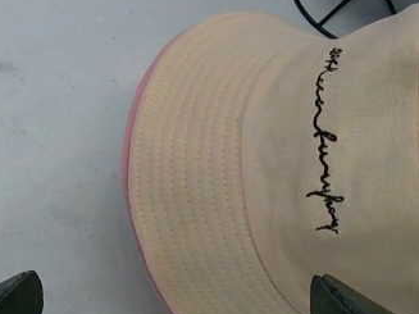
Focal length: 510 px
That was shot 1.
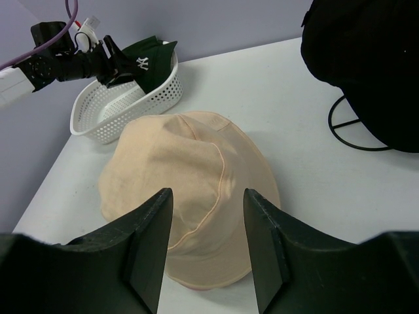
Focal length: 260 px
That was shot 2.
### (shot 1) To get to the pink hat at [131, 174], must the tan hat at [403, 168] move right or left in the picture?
Left.

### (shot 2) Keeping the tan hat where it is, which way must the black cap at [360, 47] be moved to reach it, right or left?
Left.

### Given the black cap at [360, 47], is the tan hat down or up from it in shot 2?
Down.

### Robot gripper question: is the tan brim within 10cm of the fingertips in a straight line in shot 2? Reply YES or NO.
NO.

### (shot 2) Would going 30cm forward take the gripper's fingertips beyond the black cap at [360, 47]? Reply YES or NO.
YES.

